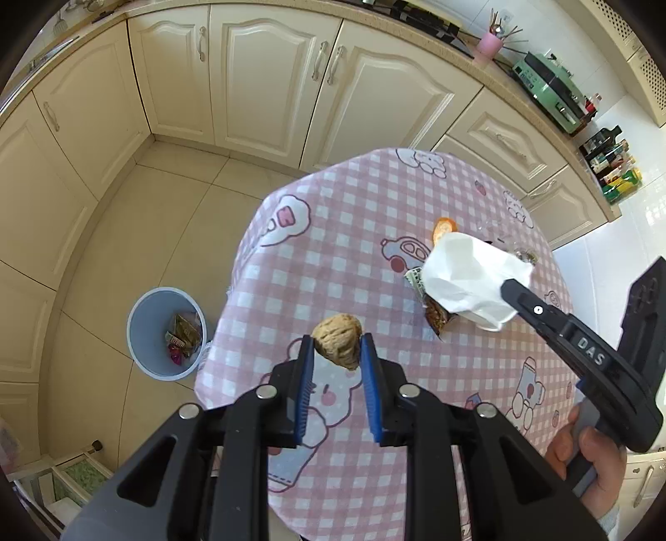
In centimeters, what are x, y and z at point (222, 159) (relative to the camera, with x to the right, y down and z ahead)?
(-52.0, -54.9, 101.1)

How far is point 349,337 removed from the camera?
0.398ft

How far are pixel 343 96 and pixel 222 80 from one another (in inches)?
16.80

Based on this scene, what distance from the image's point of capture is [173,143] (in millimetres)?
963

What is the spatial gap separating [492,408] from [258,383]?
0.536 ft

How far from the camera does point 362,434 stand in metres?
0.186

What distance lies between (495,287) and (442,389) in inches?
4.42

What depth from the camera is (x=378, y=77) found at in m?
0.542

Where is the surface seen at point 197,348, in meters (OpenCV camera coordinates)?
(-0.452, 0.231, 0.728)

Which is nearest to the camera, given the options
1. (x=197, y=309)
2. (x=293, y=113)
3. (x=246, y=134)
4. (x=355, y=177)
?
(x=355, y=177)

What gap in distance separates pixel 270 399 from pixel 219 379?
0.131 m

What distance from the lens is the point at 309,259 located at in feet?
0.725

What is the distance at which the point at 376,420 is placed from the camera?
2.71 inches

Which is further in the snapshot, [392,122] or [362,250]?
[392,122]

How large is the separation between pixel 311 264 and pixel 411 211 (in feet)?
0.433

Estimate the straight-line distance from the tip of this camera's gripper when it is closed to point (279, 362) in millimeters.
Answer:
79

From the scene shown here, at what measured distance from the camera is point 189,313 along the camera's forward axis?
74.1cm

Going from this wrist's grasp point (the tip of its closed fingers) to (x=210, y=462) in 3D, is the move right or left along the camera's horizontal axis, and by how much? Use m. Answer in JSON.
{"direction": "left", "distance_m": 0.039}

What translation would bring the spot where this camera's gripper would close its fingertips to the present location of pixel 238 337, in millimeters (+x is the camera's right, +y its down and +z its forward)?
(-76, 12, 56)

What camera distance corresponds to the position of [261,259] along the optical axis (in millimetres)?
210

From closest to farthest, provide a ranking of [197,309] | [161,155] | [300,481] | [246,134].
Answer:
1. [300,481]
2. [197,309]
3. [246,134]
4. [161,155]

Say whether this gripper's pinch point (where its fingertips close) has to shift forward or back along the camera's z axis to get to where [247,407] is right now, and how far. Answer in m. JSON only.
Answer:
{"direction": "back", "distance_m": 0.062}

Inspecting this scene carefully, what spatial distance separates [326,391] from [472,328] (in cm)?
17.0

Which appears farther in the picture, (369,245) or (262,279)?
(369,245)

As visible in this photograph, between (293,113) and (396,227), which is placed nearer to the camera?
(396,227)

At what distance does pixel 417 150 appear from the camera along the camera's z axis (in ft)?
1.019

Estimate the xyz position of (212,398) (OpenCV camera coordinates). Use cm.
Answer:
(-10.1, 9.9, 17.7)
